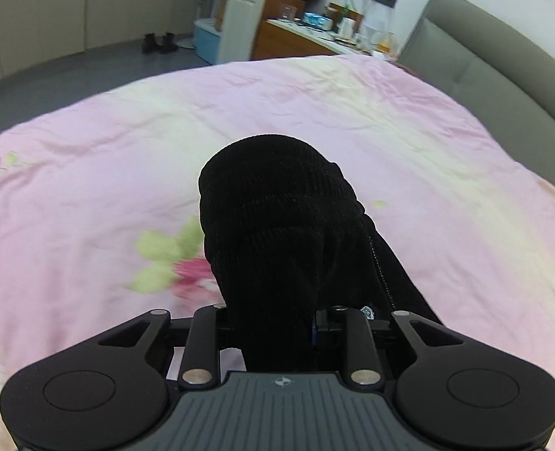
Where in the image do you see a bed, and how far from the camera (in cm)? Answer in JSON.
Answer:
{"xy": [358, 115], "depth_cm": 55.8}

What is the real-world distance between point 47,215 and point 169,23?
10.278 feet

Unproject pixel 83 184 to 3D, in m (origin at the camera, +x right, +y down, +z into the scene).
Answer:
(-0.234, -0.050, 0.280)

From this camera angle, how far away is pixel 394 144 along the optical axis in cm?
52.1

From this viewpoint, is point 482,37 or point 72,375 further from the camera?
point 482,37

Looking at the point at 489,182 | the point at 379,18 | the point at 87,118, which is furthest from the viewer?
the point at 379,18

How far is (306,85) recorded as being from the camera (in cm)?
58.7

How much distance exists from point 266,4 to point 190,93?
4.850 ft

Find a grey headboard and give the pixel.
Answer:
[511, 69]

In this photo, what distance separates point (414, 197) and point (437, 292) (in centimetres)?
17.4

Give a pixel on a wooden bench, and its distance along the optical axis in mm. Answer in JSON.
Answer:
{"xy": [281, 42], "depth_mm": 1400}

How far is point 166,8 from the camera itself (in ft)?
7.029

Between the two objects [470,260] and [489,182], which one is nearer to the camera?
[470,260]

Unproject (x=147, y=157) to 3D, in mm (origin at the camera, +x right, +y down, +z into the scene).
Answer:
(-168, -88, 331)

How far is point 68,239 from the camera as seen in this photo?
235mm

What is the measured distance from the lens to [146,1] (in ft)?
6.364

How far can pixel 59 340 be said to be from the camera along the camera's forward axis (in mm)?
176

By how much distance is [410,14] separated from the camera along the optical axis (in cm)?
112.6

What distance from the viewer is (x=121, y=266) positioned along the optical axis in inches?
9.47

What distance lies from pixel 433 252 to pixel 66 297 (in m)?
0.451

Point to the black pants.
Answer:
(277, 230)
